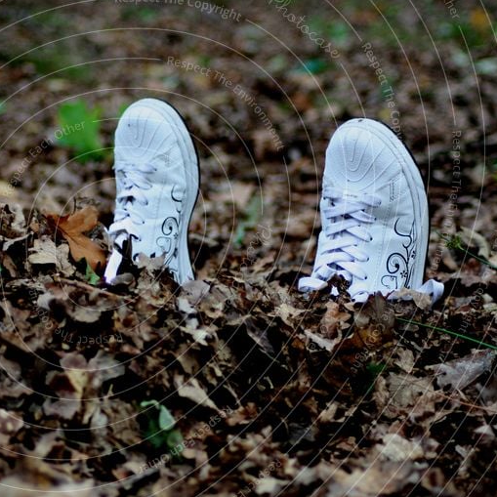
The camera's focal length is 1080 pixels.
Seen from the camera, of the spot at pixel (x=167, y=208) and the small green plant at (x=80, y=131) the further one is the small green plant at (x=80, y=131).
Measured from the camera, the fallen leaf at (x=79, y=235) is 107 centimetres away.
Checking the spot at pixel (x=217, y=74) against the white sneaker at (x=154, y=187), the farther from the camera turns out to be the spot at pixel (x=217, y=74).
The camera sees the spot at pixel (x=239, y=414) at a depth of 89 centimetres.
